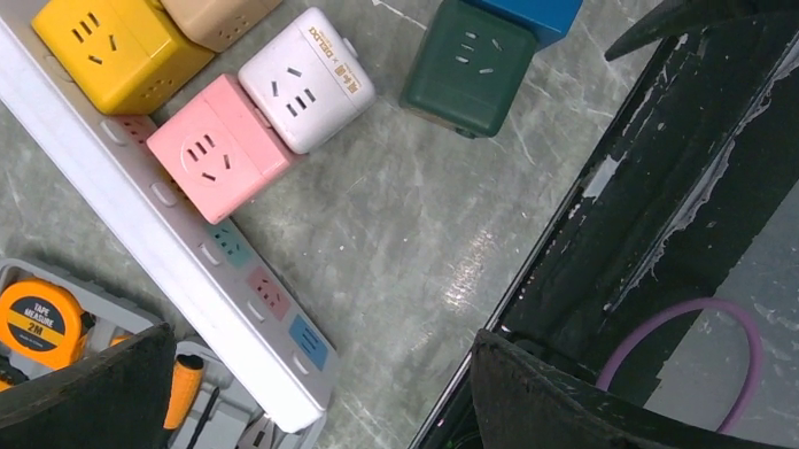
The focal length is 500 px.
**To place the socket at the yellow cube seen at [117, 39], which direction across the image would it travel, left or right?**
left

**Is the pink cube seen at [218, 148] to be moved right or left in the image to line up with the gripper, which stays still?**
right

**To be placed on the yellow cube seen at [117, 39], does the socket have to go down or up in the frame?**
up

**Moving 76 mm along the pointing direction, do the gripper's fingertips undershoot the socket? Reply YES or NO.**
YES.

